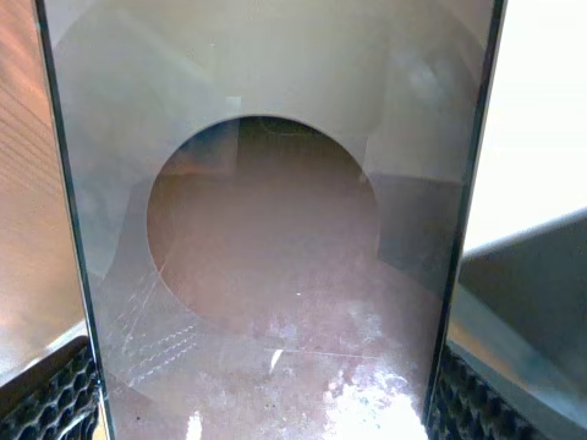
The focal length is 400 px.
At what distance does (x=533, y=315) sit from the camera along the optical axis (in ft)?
2.986

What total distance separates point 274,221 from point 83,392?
0.193ft

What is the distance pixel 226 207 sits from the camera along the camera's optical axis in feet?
0.262

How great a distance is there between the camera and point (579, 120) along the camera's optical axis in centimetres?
39.7

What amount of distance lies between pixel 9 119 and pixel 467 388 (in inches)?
10.54

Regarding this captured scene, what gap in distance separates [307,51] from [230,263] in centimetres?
4.4

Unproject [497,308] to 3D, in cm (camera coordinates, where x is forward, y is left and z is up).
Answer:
(96.6, -47.8, -20.9)

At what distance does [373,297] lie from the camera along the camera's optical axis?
0.088m

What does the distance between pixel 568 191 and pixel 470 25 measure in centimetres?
49.0

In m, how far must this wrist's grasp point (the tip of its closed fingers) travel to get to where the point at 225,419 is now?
0.018

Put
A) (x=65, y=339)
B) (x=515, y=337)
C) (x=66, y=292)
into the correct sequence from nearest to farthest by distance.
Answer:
(x=66, y=292) → (x=65, y=339) → (x=515, y=337)

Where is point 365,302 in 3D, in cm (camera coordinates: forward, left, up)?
(8.8, -1.5, -1.8)

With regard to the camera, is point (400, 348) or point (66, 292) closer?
point (400, 348)

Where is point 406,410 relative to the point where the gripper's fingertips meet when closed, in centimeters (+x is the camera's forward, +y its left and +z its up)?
(0.2, -3.4, -1.2)

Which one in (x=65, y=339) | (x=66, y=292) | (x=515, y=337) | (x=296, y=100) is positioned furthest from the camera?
(x=515, y=337)

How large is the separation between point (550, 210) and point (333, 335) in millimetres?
527

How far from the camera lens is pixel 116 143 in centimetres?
7.5

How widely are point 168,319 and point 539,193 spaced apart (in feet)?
1.748

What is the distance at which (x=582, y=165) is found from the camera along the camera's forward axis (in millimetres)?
432

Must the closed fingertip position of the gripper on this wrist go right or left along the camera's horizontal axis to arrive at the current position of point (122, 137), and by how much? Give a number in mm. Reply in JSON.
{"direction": "left", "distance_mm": 26}

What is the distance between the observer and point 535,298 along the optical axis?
84.2cm

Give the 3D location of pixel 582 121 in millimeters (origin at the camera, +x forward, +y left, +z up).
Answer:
(395, -275, 94)

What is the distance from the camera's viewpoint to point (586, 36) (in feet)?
1.107

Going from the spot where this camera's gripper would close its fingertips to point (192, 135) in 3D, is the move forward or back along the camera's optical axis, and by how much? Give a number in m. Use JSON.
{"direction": "back", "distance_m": 0.020}

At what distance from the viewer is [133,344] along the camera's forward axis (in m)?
0.088

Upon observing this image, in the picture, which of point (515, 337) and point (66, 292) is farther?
point (515, 337)

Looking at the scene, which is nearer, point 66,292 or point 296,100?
point 296,100
